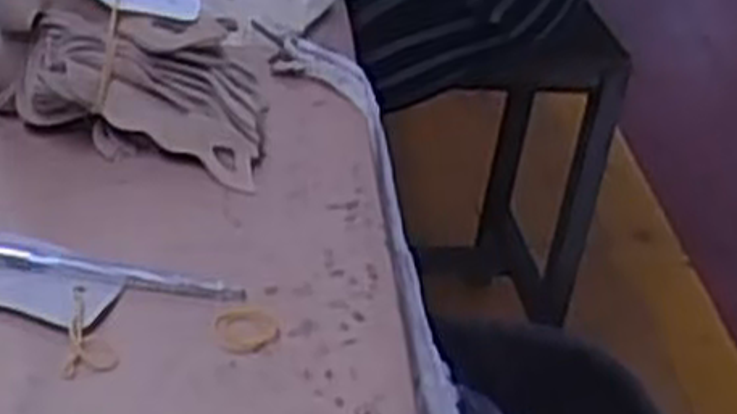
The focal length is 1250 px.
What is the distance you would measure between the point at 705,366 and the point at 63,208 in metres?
1.399

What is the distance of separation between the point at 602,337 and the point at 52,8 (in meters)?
1.300

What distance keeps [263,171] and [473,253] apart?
1.145 metres

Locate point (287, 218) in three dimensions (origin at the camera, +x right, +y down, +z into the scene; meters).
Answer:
(-0.038, 0.005, 0.590)

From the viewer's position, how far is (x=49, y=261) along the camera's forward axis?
0.527m

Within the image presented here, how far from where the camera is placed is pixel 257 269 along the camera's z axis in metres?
0.560

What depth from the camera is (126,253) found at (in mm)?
570

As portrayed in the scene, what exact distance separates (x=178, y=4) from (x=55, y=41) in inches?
2.67

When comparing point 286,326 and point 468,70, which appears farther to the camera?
point 468,70

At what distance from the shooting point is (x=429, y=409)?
0.755 meters

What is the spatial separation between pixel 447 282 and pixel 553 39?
52.4cm

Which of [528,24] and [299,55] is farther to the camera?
[528,24]

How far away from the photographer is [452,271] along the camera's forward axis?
5.634 feet

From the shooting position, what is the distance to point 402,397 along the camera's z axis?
50.6 cm

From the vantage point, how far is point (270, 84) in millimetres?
680

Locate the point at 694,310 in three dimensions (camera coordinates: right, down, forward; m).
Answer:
(0.457, 0.144, 1.869)

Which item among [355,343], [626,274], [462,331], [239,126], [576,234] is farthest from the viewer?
[626,274]

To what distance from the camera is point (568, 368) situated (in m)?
1.197

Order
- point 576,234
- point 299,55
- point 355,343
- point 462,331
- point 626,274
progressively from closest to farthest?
point 355,343, point 299,55, point 462,331, point 576,234, point 626,274

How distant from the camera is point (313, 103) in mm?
683

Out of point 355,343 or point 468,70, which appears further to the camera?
point 468,70

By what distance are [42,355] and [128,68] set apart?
171mm

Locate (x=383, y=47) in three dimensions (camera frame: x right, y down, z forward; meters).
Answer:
(0.014, -0.152, 1.198)
